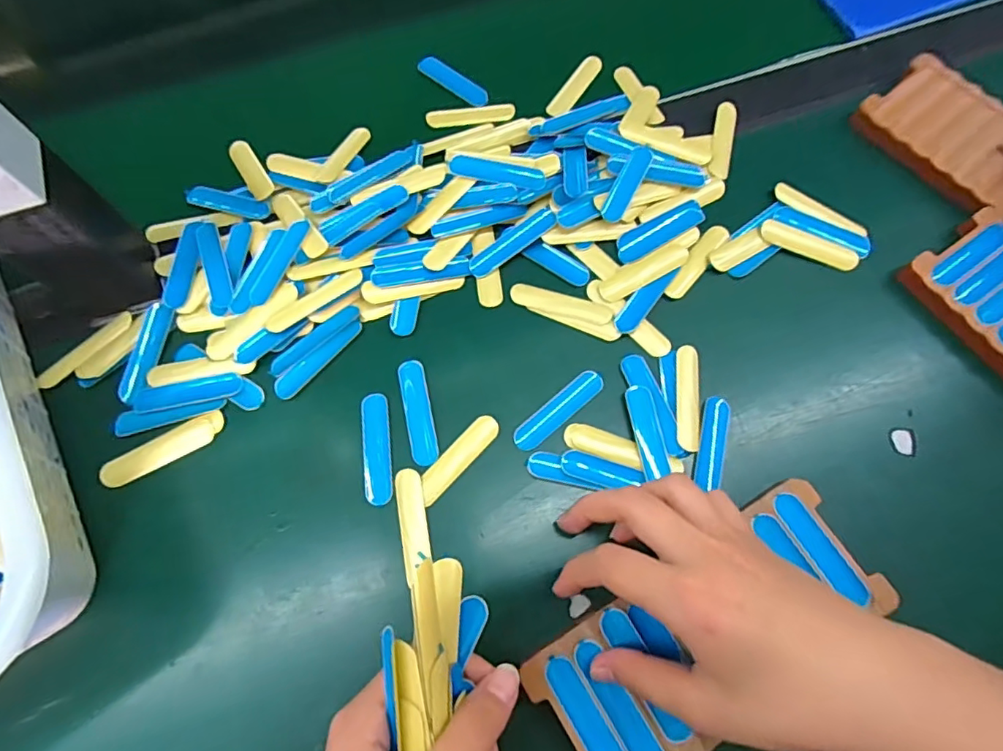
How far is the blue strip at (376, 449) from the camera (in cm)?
30.8
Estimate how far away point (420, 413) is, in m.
0.31
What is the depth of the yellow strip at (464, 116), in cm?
39.6
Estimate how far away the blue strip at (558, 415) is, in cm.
31.5
